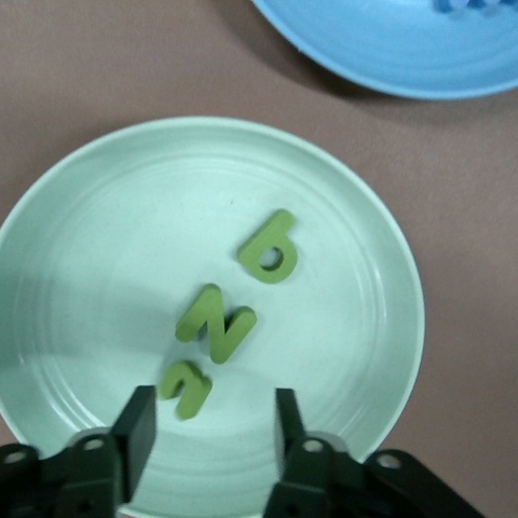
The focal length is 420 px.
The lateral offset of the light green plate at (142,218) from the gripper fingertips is 34 millimeters left.
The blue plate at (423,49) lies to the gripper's right.
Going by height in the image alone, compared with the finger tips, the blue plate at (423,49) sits higher.
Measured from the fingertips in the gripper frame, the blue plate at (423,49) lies 88 millimeters right, 152 millimeters up and 26 millimeters forward.
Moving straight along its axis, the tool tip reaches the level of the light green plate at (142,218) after 32 millimeters.
